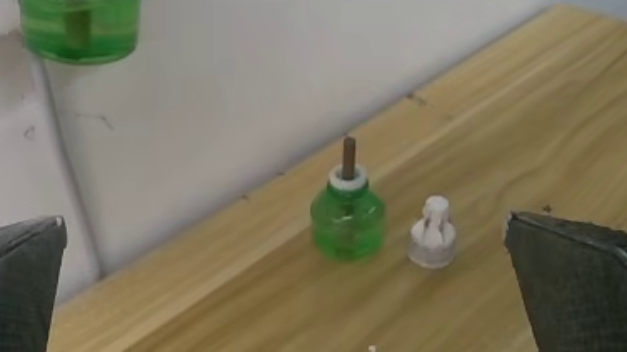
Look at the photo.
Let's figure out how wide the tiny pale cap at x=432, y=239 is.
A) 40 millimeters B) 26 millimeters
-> B
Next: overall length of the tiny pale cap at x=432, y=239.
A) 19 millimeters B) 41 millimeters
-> B
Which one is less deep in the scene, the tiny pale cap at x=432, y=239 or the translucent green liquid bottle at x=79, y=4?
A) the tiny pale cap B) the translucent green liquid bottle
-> B
